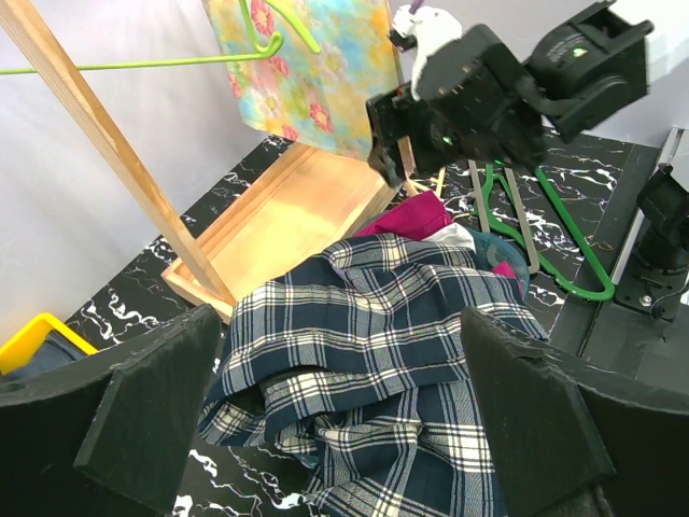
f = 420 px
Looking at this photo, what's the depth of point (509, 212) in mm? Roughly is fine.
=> approximately 693 millimetres
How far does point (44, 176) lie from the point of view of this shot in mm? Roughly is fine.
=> approximately 623 millimetres
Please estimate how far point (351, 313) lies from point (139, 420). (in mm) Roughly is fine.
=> approximately 388 millimetres
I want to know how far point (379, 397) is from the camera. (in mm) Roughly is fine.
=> approximately 399 millimetres
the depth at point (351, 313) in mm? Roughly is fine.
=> approximately 476 millimetres
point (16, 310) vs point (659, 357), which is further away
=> point (16, 310)
